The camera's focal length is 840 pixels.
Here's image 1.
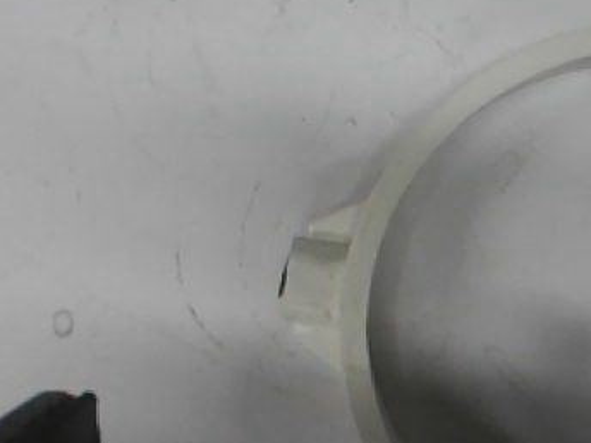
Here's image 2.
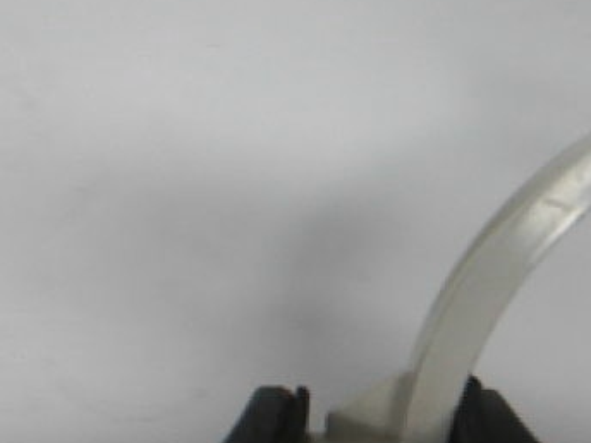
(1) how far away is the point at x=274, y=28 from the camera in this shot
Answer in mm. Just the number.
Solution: 216
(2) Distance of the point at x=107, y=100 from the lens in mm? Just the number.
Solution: 213
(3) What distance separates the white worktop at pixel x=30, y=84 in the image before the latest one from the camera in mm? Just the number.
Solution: 187
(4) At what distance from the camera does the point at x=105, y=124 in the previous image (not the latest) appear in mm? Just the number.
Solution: 185
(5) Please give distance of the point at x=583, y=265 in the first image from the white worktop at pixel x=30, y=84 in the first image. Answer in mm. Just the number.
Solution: 124
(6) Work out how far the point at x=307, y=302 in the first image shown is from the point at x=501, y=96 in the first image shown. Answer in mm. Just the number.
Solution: 60
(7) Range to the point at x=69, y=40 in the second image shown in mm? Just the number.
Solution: 213
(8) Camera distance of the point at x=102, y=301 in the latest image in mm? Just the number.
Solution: 211
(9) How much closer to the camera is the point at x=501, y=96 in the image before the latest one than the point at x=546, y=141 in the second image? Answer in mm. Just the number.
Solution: 43
